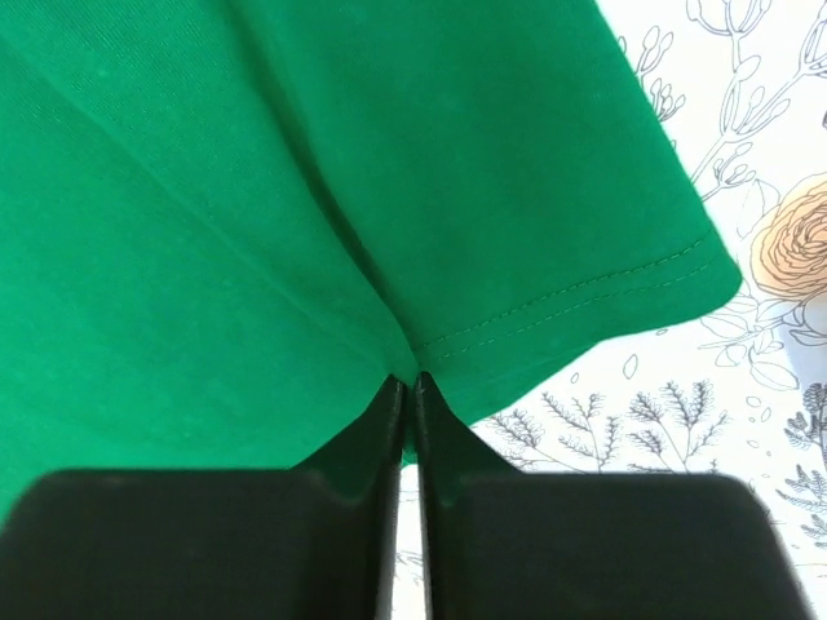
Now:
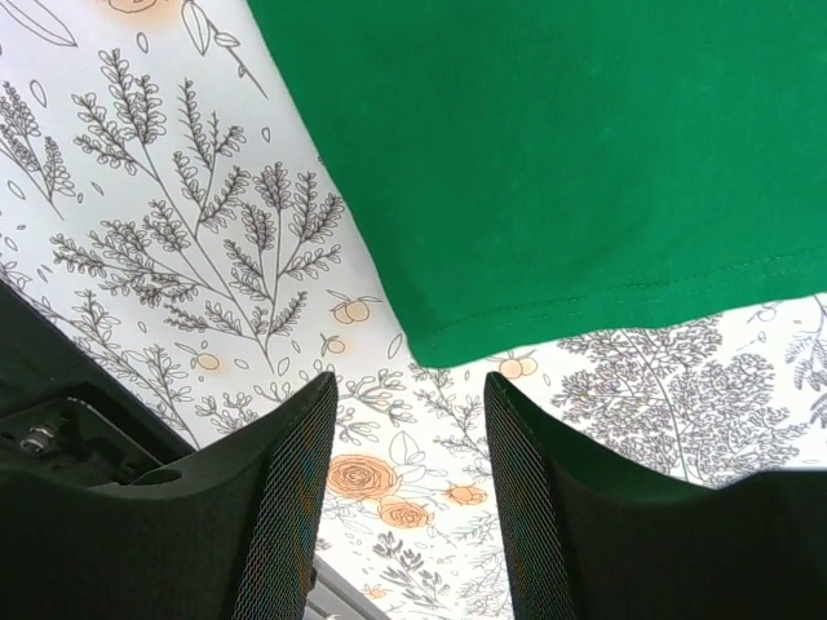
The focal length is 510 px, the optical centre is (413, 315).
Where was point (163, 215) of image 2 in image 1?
out of view
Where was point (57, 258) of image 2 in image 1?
out of view
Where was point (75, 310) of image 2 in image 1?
out of view
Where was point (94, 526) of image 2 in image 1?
on the gripper
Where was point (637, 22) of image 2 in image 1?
out of view
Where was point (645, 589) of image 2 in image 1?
on the gripper
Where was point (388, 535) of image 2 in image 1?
out of view
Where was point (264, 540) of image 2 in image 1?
on the gripper
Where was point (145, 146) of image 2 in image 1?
out of view
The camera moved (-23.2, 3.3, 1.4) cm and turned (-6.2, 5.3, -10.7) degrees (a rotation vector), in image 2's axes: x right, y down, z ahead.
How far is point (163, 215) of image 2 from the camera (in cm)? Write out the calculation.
Match in image 1: out of view, so can't triangulate
Depth ≈ 16.5 cm
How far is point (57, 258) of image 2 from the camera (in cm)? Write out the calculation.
Match in image 1: out of view, so can't triangulate
Depth ≈ 17.8 cm
